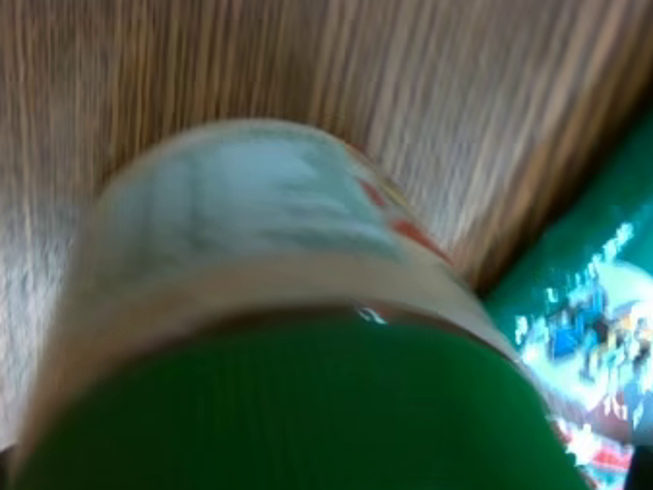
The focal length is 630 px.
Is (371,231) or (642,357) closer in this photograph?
(371,231)

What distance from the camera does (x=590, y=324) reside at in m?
0.133

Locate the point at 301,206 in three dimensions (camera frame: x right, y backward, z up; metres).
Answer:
(-0.003, -0.089, 0.005)

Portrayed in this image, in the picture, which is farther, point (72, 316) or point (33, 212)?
point (33, 212)

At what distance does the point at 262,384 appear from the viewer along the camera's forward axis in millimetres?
62

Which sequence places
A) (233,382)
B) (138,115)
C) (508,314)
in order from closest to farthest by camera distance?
(233,382), (138,115), (508,314)

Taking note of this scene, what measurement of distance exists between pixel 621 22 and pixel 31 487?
0.399 ft

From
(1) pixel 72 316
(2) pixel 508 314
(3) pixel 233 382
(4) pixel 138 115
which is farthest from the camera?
(2) pixel 508 314

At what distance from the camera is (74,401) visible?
2.70 inches

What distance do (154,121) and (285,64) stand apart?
0.025 m

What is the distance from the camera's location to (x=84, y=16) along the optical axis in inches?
3.96

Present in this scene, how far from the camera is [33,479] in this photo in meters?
0.065

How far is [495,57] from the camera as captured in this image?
117 mm

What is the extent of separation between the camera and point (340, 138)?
0.119 m

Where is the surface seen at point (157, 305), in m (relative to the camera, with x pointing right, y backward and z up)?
(-0.020, -0.074, -0.007)

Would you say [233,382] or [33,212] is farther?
[33,212]

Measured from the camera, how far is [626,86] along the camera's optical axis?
0.409 ft

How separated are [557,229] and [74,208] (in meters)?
0.097

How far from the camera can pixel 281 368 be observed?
0.208ft

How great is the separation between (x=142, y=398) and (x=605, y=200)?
10.3 centimetres

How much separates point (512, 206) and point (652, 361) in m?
0.048

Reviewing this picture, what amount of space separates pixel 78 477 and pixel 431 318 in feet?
0.134

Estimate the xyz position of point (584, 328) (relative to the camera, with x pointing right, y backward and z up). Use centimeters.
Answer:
(5.5, -13.4, -1.8)
